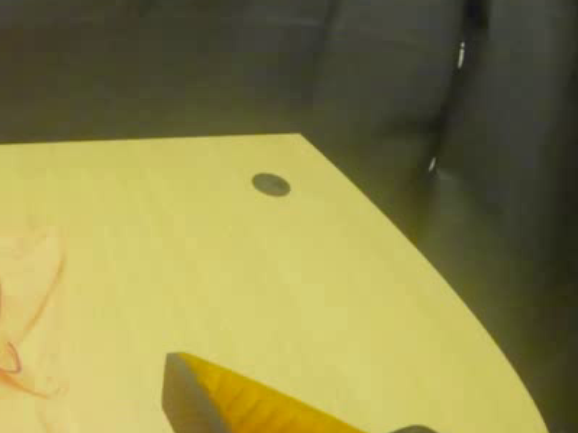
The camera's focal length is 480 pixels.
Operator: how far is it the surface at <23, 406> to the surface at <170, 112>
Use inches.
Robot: 20.2 in
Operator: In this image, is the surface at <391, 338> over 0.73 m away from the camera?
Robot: no
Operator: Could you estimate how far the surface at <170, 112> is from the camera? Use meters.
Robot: 0.655 m
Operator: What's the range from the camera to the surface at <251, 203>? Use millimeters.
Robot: 579 mm
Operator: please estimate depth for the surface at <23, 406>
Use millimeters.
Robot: 269 mm
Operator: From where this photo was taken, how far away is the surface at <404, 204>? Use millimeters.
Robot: 966 mm
